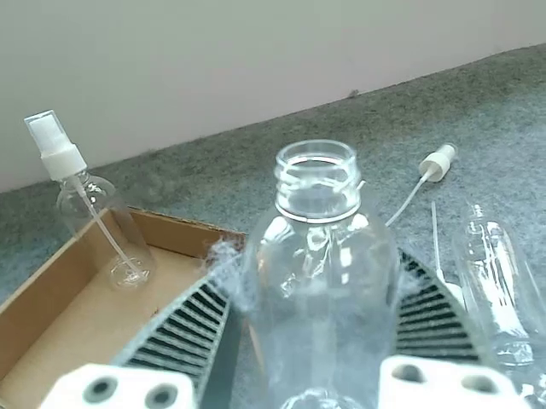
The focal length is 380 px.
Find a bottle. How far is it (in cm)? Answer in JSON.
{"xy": [88, 199], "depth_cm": 26.0}
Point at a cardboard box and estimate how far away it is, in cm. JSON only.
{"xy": [65, 319], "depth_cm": 29.6}
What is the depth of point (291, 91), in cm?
47.1
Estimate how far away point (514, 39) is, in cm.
50.7
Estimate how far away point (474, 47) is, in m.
0.50
